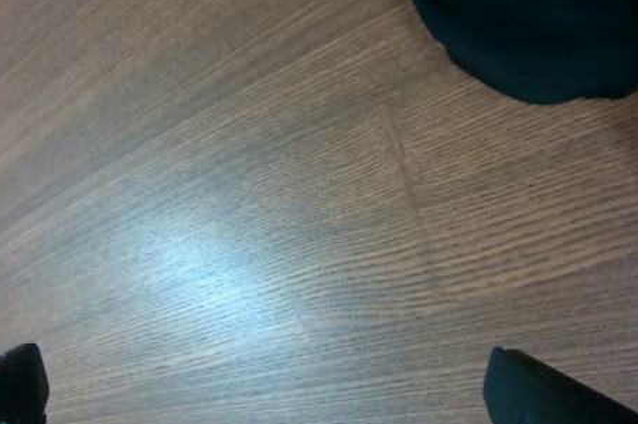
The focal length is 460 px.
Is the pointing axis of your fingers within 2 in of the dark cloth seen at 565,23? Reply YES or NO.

NO.

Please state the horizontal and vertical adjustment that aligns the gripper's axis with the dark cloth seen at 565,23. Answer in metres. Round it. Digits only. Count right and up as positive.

[0.11, 0.06]

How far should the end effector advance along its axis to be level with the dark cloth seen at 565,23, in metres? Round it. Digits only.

0.11

